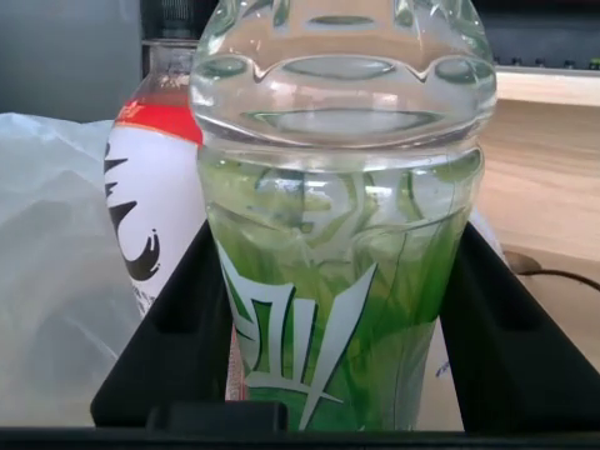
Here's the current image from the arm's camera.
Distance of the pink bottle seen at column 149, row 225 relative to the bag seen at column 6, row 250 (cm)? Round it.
11 cm
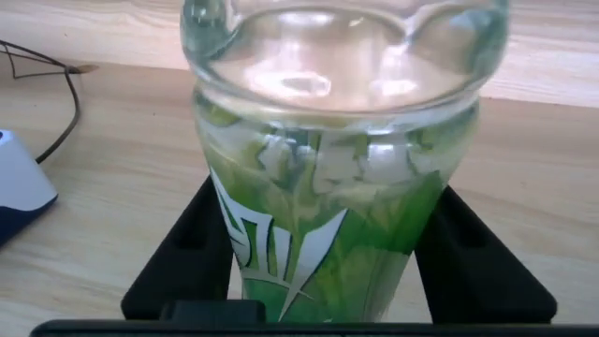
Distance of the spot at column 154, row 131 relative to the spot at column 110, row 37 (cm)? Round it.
28 cm
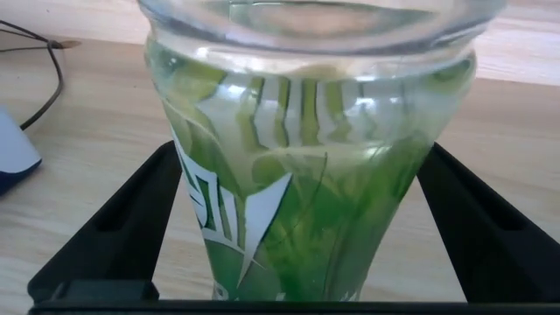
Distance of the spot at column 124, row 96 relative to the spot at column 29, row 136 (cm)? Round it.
11 cm
